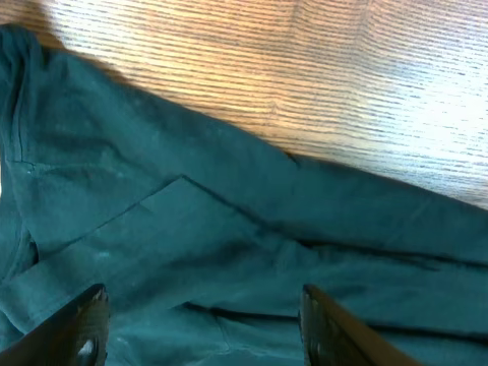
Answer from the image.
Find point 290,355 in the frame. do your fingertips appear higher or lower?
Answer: higher
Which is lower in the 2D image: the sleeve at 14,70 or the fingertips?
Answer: the fingertips
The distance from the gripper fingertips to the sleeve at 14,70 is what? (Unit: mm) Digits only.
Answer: 138
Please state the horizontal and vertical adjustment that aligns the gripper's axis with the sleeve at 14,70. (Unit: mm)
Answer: left 90, up 52
